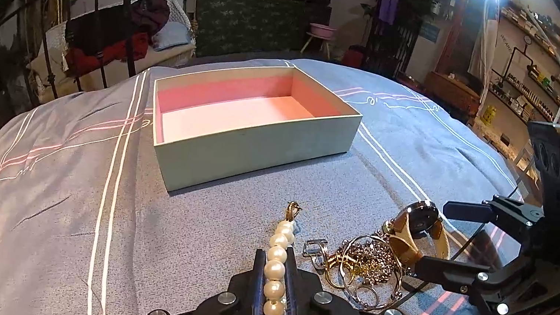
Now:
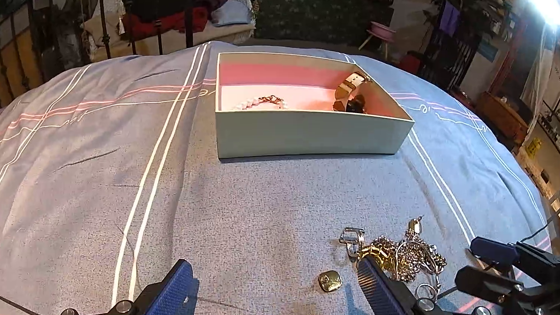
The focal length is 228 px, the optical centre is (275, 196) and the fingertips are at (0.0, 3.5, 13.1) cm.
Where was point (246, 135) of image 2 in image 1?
[189, 162]
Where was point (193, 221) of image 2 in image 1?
[151, 262]
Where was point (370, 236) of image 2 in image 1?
[334, 244]
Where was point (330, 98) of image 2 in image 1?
[274, 107]
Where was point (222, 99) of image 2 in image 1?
[164, 128]
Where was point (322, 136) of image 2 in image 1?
[268, 149]
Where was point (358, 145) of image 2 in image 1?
[308, 151]
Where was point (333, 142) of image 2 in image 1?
[280, 153]
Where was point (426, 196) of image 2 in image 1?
[387, 189]
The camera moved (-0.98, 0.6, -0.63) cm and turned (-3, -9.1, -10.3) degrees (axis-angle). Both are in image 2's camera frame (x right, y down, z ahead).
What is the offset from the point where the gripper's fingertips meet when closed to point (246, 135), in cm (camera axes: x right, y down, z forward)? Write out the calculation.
Same point in image 1: (189, 162)
Lens distortion: too large to triangulate
Depth by eye ≈ 18.1 cm
Right of the camera ≈ -2.4 cm
Down from the camera ≈ -5.1 cm
From the fingertips = (right, down, depth) − fingertips = (-2.4, -5.1, 18.1) − (0.0, 3.5, 13.1) = (-2.4, -8.6, 5.0) cm
Between the fingers? no
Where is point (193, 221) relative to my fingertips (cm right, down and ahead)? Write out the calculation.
Same point in image 1: (151, 262)
Lens distortion: too large to triangulate
Depth by eye ≈ 15.5 cm
Right of the camera ≈ -5.9 cm
Down from the camera ≈ 1.8 cm
From the fingertips = (right, down, depth) − fingertips = (-5.9, 1.8, 15.5) − (0.0, 3.5, 13.1) = (-5.9, -1.7, 2.4) cm
Between the fingers? no
